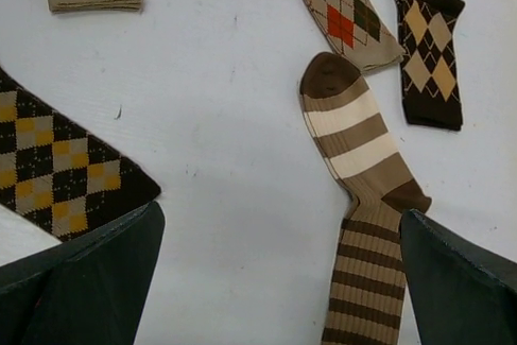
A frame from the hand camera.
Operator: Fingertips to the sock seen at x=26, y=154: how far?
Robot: 25 cm
